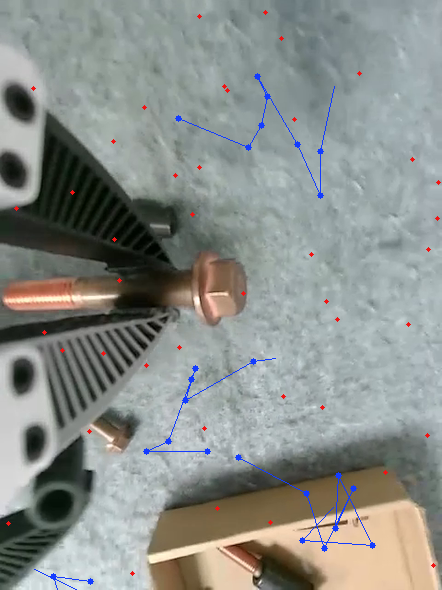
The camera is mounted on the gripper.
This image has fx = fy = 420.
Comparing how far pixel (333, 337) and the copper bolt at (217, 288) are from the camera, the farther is pixel (333, 337).
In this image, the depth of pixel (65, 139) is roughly 8.7 cm.
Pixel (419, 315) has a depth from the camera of 24.1 cm.
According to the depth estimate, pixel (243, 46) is 23.1 cm from the camera.
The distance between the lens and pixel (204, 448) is 26.0 cm.
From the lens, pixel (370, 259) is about 23.9 cm away.
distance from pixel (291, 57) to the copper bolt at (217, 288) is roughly 17.6 cm
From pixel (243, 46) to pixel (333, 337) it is 17.2 cm.
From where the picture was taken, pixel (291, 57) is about 23.0 cm away.
